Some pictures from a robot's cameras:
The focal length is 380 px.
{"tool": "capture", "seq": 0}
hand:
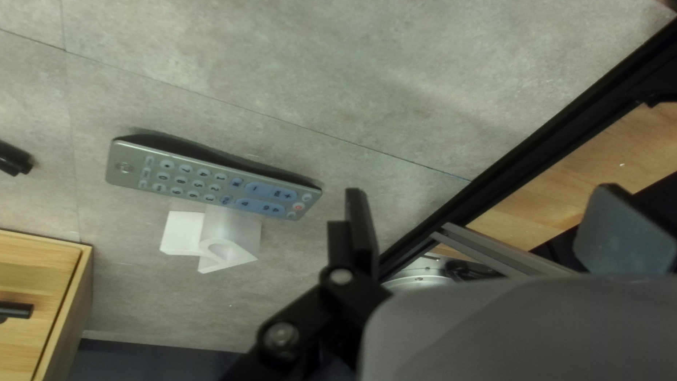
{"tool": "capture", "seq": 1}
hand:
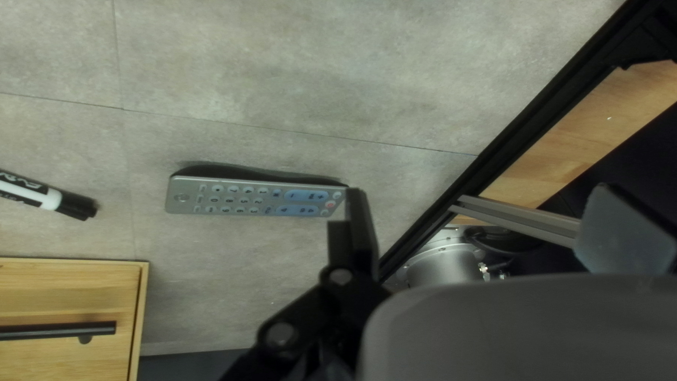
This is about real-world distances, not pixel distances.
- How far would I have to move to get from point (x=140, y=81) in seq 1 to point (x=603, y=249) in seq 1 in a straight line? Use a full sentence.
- The distance from point (x=140, y=81) in seq 1 to point (x=603, y=249) in seq 1 is 0.258 m.
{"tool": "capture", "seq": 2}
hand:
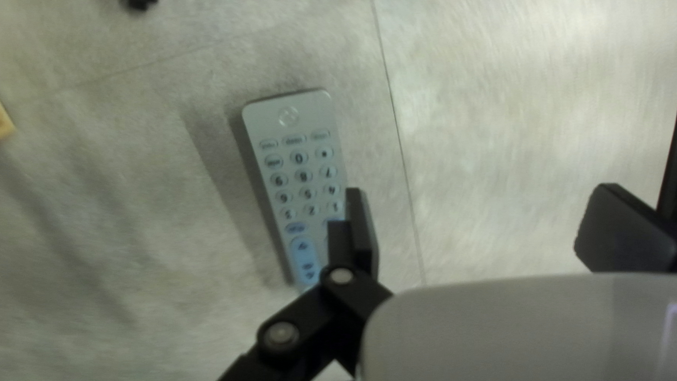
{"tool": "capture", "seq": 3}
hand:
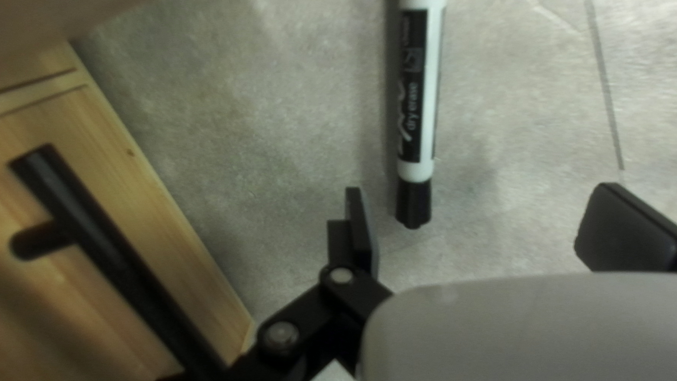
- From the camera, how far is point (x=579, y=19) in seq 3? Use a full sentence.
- Point (x=579, y=19) in seq 3 appears at a camera distance of 0.167 m.
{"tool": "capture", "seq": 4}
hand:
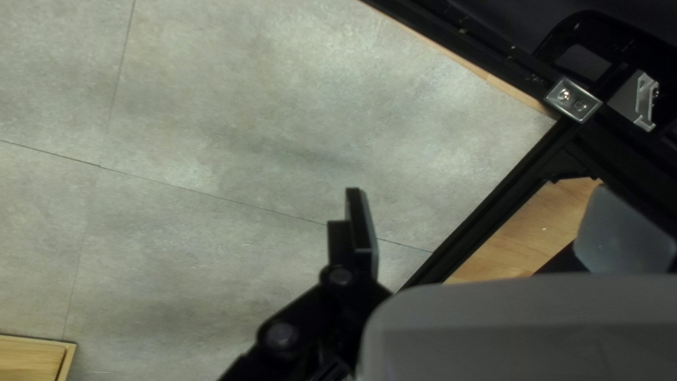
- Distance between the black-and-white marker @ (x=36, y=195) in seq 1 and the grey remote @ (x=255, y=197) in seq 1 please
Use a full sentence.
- The estimated distance from the grey remote @ (x=255, y=197) in seq 1 to the black-and-white marker @ (x=36, y=195) in seq 1 is 0.162 m.
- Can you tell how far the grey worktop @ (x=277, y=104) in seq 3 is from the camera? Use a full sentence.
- Seen from the camera, the grey worktop @ (x=277, y=104) in seq 3 lies at a depth of 0.188 m.
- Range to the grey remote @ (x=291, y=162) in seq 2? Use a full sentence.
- The grey remote @ (x=291, y=162) in seq 2 sits 0.221 m from the camera.
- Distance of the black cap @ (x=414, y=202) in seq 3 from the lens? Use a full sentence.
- Measured from the camera, the black cap @ (x=414, y=202) in seq 3 is 0.192 m away.
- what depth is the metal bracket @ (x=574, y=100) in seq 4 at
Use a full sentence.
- The metal bracket @ (x=574, y=100) in seq 4 appears at a camera distance of 0.291 m.
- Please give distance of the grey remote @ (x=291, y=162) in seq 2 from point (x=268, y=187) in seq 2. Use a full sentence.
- The direct distance between the grey remote @ (x=291, y=162) in seq 2 and point (x=268, y=187) in seq 2 works out to 0.021 m.
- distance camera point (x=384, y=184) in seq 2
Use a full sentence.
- The camera is separated from point (x=384, y=184) in seq 2 by 0.260 m.
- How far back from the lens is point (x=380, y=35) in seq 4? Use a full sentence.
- The z-distance from the camera to point (x=380, y=35) in seq 4 is 0.242 m.
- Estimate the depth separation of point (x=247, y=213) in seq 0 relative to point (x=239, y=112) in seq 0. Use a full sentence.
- Along the optical axis, point (x=247, y=213) in seq 0 is offset behind point (x=239, y=112) in seq 0 by 0.087 m.
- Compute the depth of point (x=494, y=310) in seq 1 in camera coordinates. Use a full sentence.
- Point (x=494, y=310) in seq 1 has a depth from the camera of 0.079 m.
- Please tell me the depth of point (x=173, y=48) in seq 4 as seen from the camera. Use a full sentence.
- Point (x=173, y=48) in seq 4 lies at roughly 0.224 m from the camera.
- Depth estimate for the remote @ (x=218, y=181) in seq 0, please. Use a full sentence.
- The estimated depth of the remote @ (x=218, y=181) in seq 0 from the camera is 0.283 m.
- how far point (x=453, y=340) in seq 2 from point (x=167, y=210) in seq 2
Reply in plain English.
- Straight-line distance, point (x=453, y=340) in seq 2 to point (x=167, y=210) in seq 2: 0.236 m.
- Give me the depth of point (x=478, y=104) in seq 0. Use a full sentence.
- From where the picture was taken, point (x=478, y=104) in seq 0 is about 0.266 m away.
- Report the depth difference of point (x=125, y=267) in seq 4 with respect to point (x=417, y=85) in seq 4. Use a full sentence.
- With point (x=417, y=85) in seq 4 set to zero depth, point (x=125, y=267) in seq 4 sits at 0.056 m.
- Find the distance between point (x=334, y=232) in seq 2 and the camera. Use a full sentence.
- From where the picture was taken, point (x=334, y=232) in seq 2 is about 0.137 m away.
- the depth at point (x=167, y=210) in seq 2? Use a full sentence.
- Point (x=167, y=210) in seq 2 is at a depth of 0.264 m.
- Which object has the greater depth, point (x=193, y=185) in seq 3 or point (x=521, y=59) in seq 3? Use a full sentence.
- Depth comparison of point (x=193, y=185) in seq 3 and point (x=521, y=59) in seq 3: the farther is point (x=193, y=185) in seq 3.
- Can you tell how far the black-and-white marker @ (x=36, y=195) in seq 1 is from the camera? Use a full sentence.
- The black-and-white marker @ (x=36, y=195) in seq 1 appears at a camera distance of 0.291 m.
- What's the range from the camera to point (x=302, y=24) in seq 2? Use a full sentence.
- The photo places point (x=302, y=24) in seq 2 at a depth of 0.213 m.
